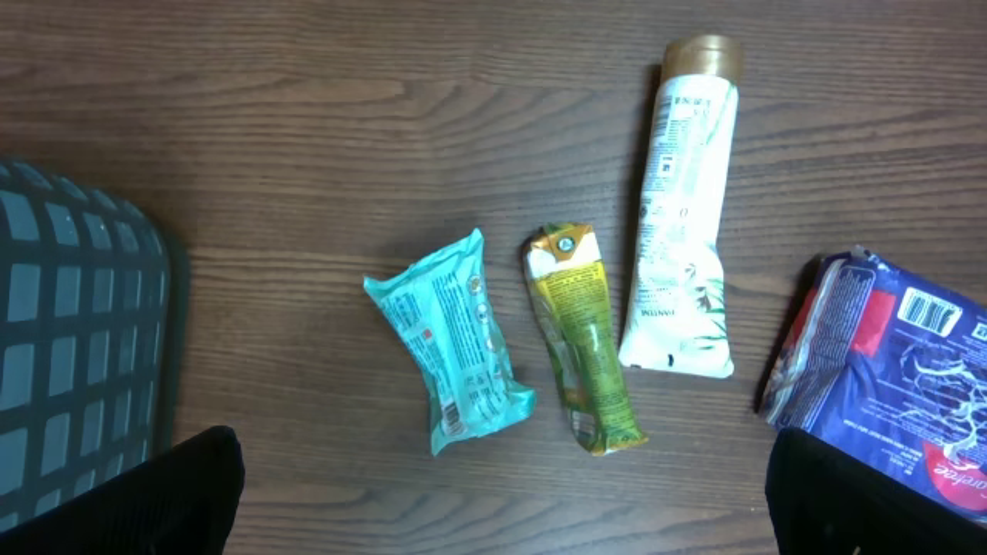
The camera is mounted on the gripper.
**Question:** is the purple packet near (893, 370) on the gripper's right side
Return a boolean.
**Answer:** true

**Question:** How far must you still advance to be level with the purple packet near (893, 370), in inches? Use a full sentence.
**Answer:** Along the gripper's pointing direction, the purple packet near (893, 370) lies ahead of the fingertips by 6.3 inches.

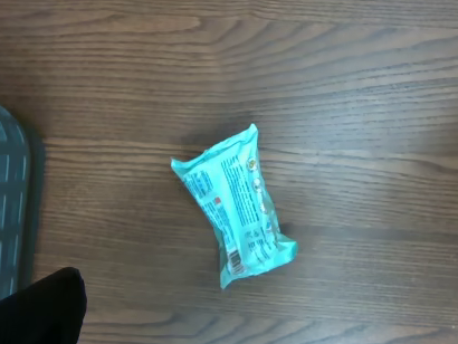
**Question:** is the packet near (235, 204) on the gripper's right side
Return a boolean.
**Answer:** false

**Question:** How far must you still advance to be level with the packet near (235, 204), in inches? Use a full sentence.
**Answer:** Along the gripper's pointing direction, the packet near (235, 204) lies ahead of the fingertips by 7.7 inches.

